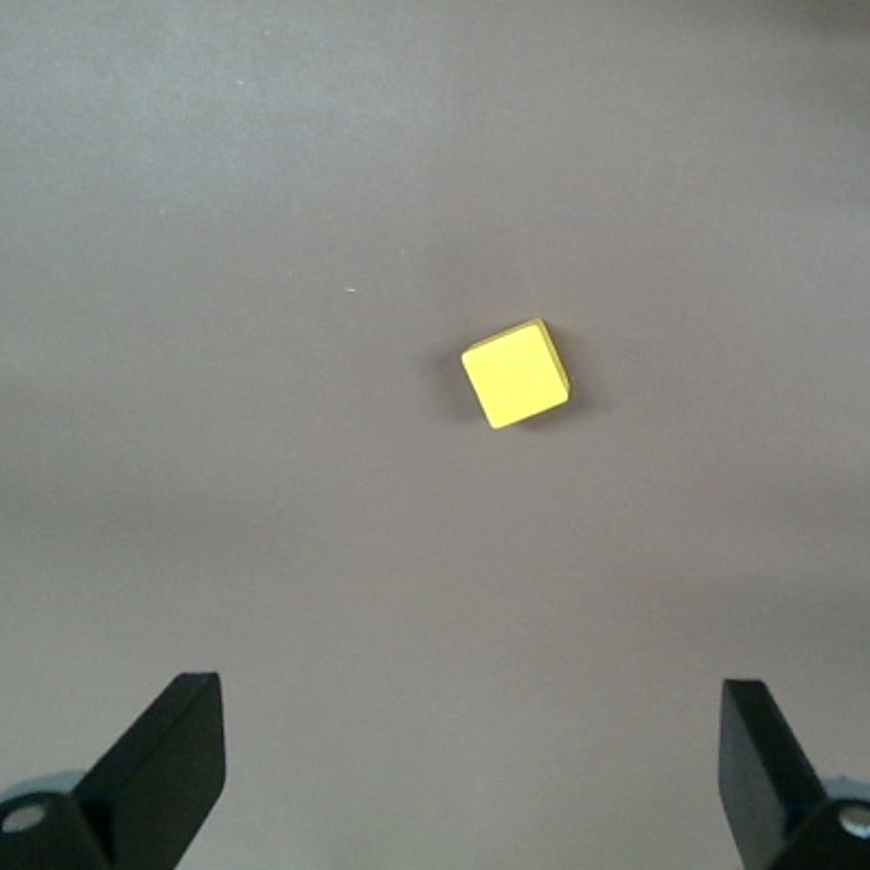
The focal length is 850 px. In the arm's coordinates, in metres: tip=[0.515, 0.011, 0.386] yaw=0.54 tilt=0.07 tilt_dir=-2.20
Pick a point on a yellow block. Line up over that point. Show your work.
Yellow block: pixel (516, 373)
Spot straight below the gripper: (548, 409)
Error right in the picture ≈ -0.019 m
Error up in the picture ≈ 0.022 m
Picture right, in the arm's axes = (cos(yaw), sin(yaw)) = (cos(0.54), sin(0.54)) = (0.858, 0.514)
Picture up, in the arm's axes = (-sin(yaw), cos(yaw)) = (-0.514, 0.858)
Move = error right × picture right + error up × picture up = -0.019 × (0.858, 0.514) + 0.022 × (-0.514, 0.858) = (-0.028, 0.009) m
New position = tip + move = (0.515, 0.011) + (-0.028, 0.009) = (0.487, 0.020) m
Length of the move = √((-0.028)² + 0.009²) = 0.029 m
Lined up to begin with (within 0.02 m)? 0.029 ≥ 0.02, so no
